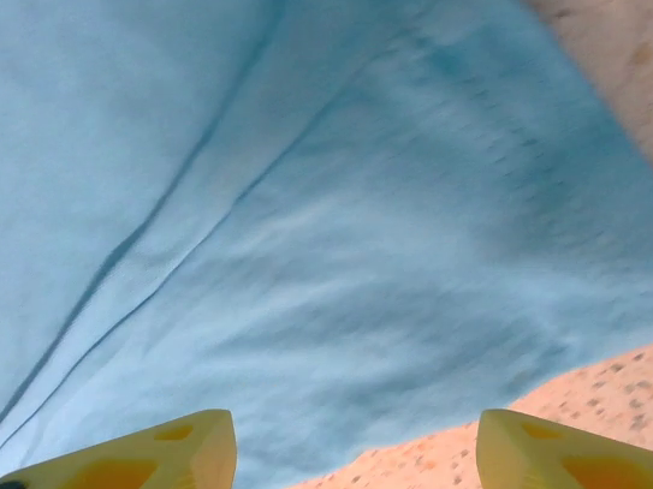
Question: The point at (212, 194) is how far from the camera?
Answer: Roughly 13.3 centimeters from the viewpoint.

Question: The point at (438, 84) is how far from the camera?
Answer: Roughly 10.4 centimeters from the viewpoint.

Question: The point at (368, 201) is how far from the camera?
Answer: Roughly 12.0 centimeters from the viewpoint.

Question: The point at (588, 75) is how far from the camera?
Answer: Roughly 9.4 centimeters from the viewpoint.

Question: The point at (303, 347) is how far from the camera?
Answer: Roughly 14.7 centimeters from the viewpoint.

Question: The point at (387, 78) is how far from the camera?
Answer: Roughly 10.6 centimeters from the viewpoint.

